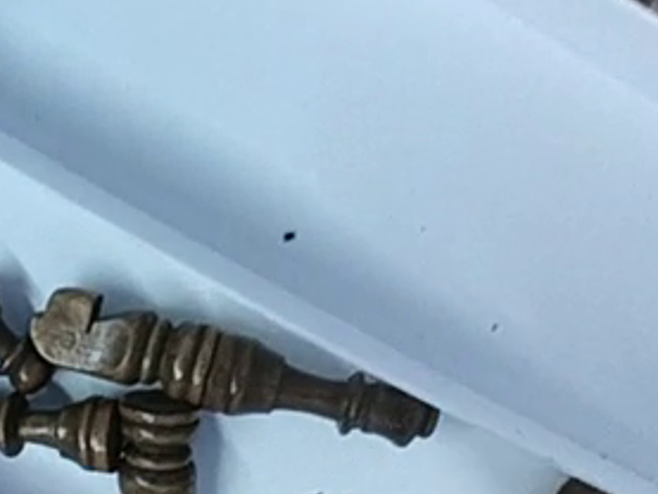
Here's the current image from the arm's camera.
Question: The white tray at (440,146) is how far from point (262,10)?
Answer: 4.8 cm

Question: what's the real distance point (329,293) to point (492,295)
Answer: 3.6 cm

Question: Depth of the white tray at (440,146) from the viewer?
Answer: 17.2 cm

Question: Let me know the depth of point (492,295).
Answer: 17.6 cm

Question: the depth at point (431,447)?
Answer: 17.8 cm

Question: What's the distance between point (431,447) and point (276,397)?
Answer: 3.9 cm

